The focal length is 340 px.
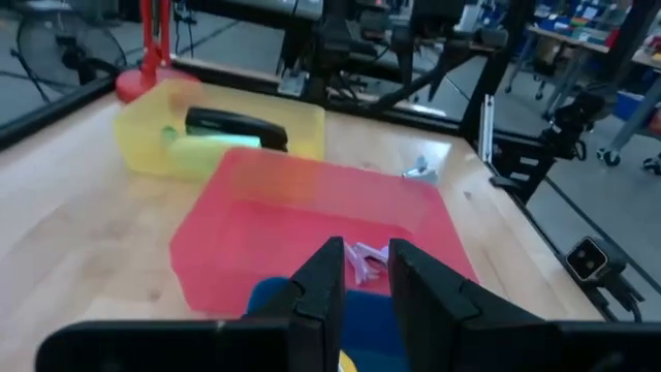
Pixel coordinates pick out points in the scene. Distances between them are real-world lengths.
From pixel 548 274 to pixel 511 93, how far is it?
541.0 cm

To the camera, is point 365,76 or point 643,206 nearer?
point 365,76

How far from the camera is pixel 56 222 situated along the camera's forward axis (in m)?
0.325

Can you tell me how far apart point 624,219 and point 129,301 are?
3223 millimetres

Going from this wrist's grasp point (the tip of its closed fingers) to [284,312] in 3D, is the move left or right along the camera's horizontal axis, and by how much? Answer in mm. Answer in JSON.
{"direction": "left", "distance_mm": 19}

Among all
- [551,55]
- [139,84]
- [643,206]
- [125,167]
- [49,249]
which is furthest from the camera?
[551,55]

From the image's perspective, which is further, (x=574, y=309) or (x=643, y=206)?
(x=643, y=206)

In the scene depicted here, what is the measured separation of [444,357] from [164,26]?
0.659 m

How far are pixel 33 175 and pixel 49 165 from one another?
0.021 m

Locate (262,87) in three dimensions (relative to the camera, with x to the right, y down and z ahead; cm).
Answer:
(-15.3, -22.2, 72.8)

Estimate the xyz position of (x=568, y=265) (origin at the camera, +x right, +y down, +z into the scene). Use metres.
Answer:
(0.306, 0.098, 0.431)

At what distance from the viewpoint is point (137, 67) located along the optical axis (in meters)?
0.641

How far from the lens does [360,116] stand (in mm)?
744

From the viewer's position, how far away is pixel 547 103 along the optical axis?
466.6 cm

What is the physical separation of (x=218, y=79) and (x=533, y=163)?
76.3 centimetres

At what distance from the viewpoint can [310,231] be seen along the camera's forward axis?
1.292 feet

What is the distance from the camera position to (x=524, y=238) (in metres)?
0.478

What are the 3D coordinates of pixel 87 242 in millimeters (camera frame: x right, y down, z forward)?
(-233, 50, 314)

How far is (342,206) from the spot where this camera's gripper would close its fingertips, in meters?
0.317

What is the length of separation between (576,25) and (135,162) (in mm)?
5076

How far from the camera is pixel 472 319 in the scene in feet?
0.190

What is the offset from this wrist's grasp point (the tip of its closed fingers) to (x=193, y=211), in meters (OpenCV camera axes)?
(-0.130, 0.000, 0.177)

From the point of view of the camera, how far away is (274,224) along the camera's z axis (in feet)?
1.281

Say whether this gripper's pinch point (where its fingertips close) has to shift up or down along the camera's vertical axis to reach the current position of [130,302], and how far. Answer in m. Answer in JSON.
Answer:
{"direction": "down", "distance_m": 0.074}

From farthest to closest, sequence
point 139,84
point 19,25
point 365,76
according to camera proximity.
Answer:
point 19,25 > point 365,76 > point 139,84

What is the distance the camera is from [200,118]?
1.524ft

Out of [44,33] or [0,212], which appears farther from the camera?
[44,33]
